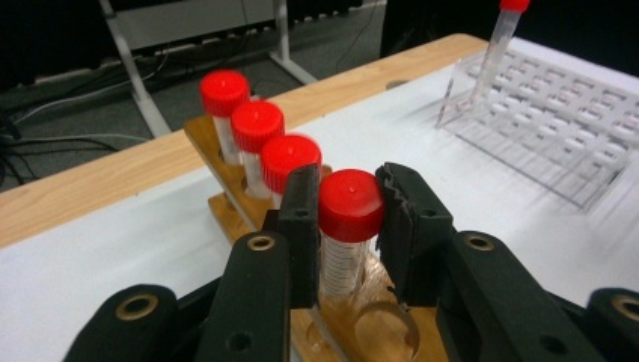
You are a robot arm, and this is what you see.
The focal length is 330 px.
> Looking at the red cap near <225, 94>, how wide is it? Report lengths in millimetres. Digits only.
21
